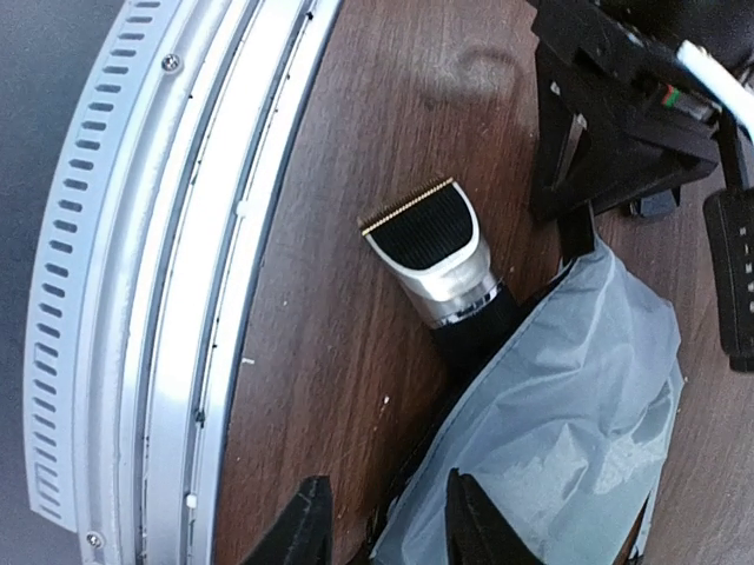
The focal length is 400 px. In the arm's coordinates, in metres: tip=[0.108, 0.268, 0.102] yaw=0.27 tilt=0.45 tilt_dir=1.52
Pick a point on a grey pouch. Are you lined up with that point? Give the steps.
Grey pouch: at (561, 429)
Spot straight below the gripper: (359, 397)
Error right in the image ≈ 0.072 m
Error up in the image ≈ -0.004 m
Image right, in the arm's axes = (cos(yaw), sin(yaw)) = (cos(0.27), sin(0.27)) = (0.964, 0.267)
Image up, in the arm's axes = (-sin(yaw), cos(yaw)) = (-0.267, 0.964)
Move = error right * image right + error up * image up = 0.072 * (0.964, 0.267) + (-0.004) * (-0.267, 0.964) = (0.070, 0.015) m
New position = tip + move = (0.108, 0.268) + (0.070, 0.015) = (0.178, 0.283) m
Length of the move = sqrt(0.070^2 + 0.015^2) = 0.072 m
Lined up (within 0.02 m)? 0.072 >= 0.02, so no
